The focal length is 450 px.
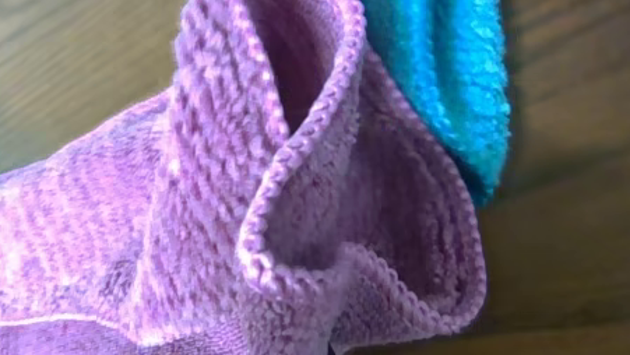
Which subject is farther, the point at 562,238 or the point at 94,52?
the point at 94,52

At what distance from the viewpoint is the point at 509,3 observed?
4.49 inches

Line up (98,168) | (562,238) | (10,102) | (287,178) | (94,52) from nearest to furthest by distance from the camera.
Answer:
(287,178)
(562,238)
(98,168)
(94,52)
(10,102)

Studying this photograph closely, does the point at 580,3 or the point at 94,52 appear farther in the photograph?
the point at 94,52

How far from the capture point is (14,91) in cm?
21.8

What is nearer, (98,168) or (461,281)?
(461,281)

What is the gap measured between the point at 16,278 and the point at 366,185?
131 mm

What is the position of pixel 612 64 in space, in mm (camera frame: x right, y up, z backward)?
(63, 24, -100)

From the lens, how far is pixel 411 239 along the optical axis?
100 mm

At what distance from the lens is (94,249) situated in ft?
0.464

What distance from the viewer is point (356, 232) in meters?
0.101

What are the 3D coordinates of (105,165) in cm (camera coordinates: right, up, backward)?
(-6.6, 0.4, -13.8)

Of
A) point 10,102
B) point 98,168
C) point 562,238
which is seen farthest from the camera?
point 10,102

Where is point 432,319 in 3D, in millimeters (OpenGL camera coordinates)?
(24, -29, -92)

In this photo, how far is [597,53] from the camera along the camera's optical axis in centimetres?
10.2

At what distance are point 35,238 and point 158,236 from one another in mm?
71

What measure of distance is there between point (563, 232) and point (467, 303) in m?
0.025

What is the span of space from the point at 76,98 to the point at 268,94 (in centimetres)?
14.5

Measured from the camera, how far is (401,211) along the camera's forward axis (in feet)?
0.329

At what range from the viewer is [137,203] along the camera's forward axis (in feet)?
0.444

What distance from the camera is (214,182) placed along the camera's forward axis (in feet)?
0.306

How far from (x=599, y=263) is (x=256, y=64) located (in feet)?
0.255

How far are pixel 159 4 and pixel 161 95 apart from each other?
0.043 m
